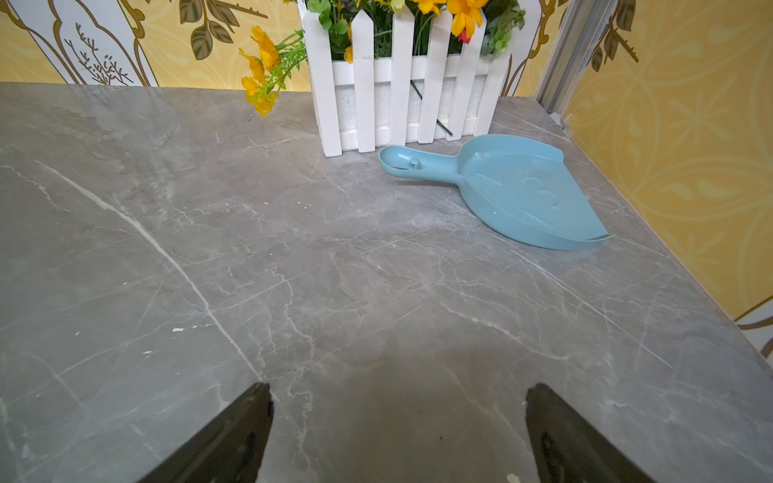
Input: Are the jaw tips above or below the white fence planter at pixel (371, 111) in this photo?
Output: In the photo, the jaw tips are below the white fence planter at pixel (371, 111).
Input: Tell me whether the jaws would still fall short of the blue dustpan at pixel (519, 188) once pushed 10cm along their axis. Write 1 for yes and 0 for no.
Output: 1
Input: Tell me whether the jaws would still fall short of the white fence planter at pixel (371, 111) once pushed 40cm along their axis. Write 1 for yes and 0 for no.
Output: 0
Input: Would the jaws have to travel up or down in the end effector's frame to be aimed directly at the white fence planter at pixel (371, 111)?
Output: You'd move up.
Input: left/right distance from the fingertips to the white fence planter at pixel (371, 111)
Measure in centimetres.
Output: Approximately 2.5cm to the left.
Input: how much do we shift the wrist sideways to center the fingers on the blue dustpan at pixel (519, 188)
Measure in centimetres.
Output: My estimate is 12.3cm to the right.
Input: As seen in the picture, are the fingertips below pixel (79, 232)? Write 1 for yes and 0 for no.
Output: 1.
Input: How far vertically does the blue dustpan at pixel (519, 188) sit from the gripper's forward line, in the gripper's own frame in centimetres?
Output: Offset is 1.1cm up.
